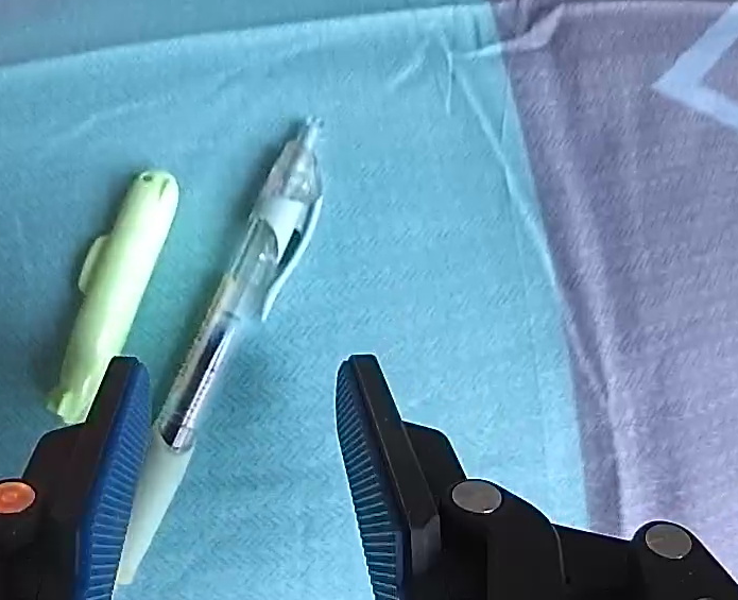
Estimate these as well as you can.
green highlighter position in the image = (120, 292)
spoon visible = no
